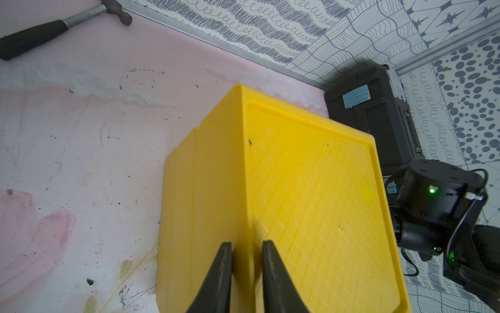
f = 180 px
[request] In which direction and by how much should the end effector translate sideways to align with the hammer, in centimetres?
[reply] 26.3 centimeters left or so.
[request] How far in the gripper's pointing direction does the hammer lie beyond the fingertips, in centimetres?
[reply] 20.5 centimeters ahead.
